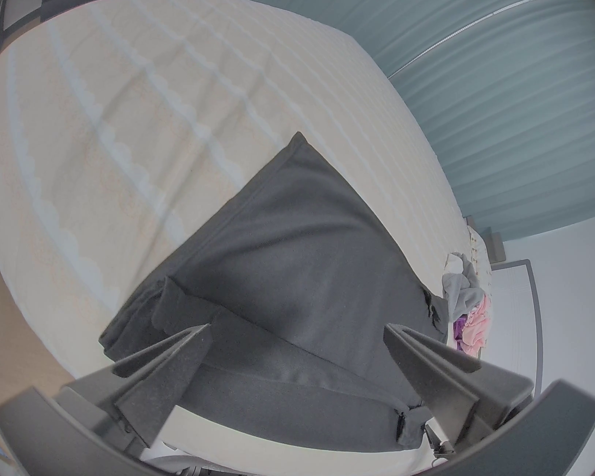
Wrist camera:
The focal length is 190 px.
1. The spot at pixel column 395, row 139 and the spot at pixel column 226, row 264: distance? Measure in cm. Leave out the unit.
58.4
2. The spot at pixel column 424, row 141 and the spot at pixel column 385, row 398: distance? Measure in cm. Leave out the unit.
108.5
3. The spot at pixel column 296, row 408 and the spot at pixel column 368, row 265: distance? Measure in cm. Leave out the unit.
19.9
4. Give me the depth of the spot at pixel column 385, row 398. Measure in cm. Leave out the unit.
22.7
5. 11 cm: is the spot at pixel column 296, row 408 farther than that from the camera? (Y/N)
Y
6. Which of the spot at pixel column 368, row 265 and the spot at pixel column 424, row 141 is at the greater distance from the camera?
spot at pixel column 424, row 141
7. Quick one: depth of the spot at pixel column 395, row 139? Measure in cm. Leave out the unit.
49.1
